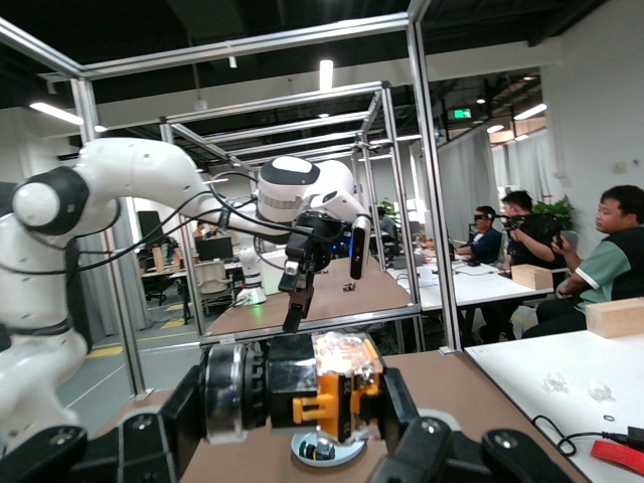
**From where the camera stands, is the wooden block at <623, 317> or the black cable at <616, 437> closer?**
black cable

